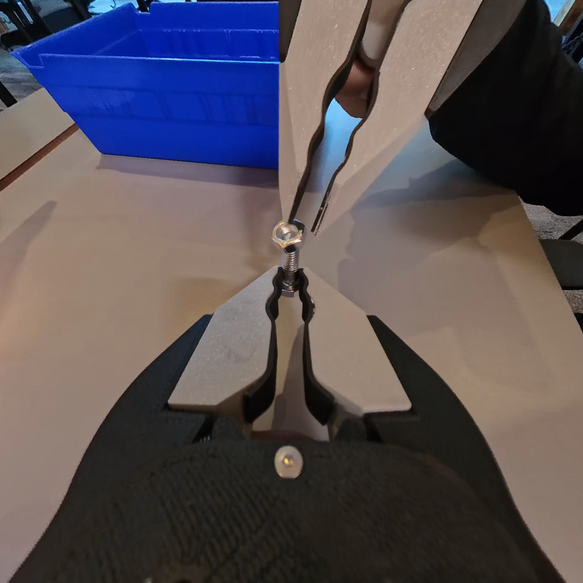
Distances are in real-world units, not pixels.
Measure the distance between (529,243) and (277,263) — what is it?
0.228m

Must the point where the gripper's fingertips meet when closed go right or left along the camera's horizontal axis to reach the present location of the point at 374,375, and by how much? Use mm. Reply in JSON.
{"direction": "right", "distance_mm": 25}

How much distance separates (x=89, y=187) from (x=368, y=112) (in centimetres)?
33.4

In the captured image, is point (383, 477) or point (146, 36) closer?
point (383, 477)

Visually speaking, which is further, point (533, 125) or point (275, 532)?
point (533, 125)

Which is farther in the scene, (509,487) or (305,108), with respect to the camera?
(509,487)

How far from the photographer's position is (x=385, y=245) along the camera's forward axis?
8.93 inches

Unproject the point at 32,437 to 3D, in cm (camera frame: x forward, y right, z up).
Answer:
(15.3, -16.2, -9.1)

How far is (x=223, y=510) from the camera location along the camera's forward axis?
0.142 ft

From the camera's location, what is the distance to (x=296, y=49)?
0.098m

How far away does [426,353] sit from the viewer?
0.172 meters

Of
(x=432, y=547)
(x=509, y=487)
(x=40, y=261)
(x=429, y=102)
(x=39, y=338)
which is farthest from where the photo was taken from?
(x=40, y=261)

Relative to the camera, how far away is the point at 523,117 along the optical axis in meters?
0.196

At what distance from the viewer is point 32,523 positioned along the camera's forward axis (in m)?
0.131

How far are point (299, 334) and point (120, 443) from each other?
135mm

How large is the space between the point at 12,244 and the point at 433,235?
41.2 cm

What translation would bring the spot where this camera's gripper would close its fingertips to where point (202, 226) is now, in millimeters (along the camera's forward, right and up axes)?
(96, -90, 52)

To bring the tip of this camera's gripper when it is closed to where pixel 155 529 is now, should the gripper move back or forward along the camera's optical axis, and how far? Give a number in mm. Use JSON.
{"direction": "back", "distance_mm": 111}

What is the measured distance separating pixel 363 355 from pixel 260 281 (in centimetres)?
5.8

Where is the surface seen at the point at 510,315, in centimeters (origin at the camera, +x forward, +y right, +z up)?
(18.5, 16.5, -1.8)

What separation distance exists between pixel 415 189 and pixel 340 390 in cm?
27.1

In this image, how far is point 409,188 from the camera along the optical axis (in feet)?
0.882

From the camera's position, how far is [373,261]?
21.7 cm

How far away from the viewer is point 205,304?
0.200 meters

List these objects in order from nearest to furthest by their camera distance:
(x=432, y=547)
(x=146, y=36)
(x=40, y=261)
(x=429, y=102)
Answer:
(x=432, y=547) → (x=429, y=102) → (x=40, y=261) → (x=146, y=36)

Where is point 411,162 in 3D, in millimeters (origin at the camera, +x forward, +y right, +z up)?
(292, 144, 154)

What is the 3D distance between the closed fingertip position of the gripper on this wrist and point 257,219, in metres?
0.119
